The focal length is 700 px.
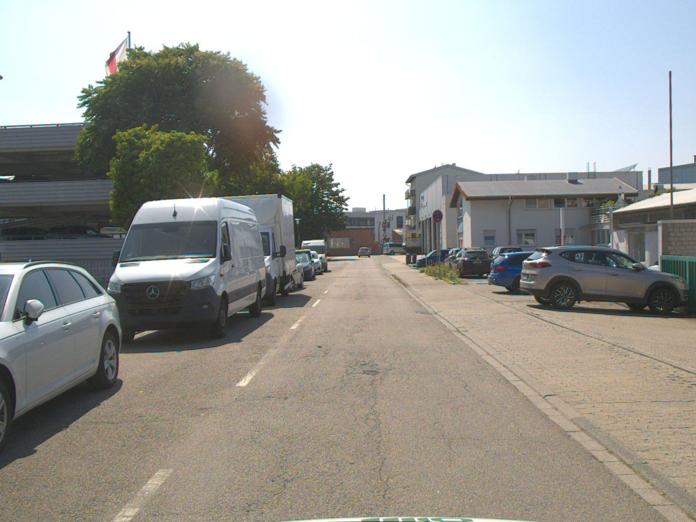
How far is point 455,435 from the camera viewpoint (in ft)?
20.8

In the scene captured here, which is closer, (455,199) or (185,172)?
(185,172)

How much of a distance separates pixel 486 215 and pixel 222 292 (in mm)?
46249

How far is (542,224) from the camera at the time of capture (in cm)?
5671

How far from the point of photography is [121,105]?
34247 millimetres

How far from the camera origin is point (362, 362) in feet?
34.1

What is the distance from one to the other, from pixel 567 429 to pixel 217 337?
764cm

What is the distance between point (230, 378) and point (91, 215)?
42466 millimetres

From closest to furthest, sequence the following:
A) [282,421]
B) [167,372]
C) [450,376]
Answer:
[282,421], [450,376], [167,372]

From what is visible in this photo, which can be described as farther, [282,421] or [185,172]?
[185,172]

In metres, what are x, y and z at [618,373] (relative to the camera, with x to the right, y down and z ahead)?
(3.50, 1.38, 8.95)

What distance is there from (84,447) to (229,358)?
16.1ft

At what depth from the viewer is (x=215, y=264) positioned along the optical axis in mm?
13005

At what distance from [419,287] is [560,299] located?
36.2ft

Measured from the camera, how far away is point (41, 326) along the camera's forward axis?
6.30 meters

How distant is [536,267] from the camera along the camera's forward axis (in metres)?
18.6

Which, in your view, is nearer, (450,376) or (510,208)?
(450,376)

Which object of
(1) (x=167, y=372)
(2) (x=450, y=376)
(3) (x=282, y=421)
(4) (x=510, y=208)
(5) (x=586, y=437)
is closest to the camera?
(5) (x=586, y=437)

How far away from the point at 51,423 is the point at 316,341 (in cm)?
622

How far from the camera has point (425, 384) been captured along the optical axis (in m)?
8.74

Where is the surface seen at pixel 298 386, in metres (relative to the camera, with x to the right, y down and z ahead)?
(-0.60, 1.46, 8.62)

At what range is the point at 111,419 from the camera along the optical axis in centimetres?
738

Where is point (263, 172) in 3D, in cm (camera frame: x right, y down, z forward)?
(-693, -693, 5808)
